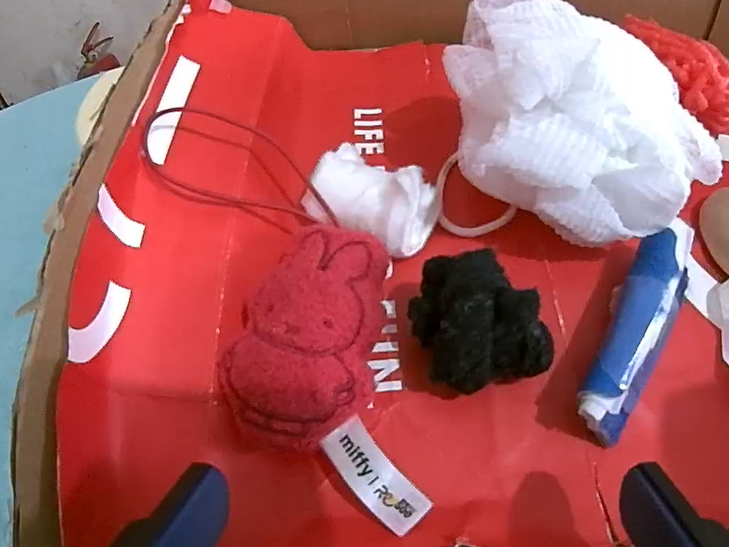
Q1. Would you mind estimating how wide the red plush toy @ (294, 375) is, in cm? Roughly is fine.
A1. 4

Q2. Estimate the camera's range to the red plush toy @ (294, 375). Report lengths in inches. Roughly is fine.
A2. 5

